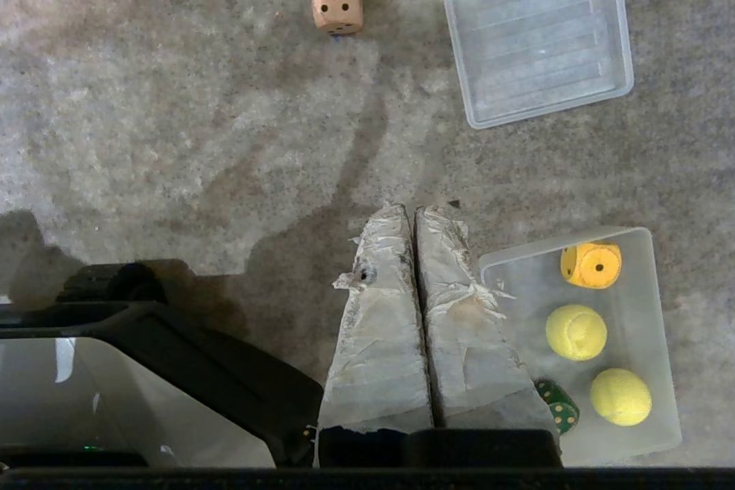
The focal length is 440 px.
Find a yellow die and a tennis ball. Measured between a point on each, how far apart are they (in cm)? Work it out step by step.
Yellow die: at (590, 259), depth ≈ 47.7 cm
Tennis ball: at (575, 322), depth ≈ 49.2 cm
Difference across the image ≈ 7.2 cm
Depth difference = 49.2 - 47.7 = 1.5 cm
Straight-line distance = √(difference across the image² + depth difference²) = √(7.2² + 1.5²) = 7.4 cm
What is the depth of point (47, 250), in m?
0.573
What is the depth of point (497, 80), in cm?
49.5
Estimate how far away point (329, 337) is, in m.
0.577
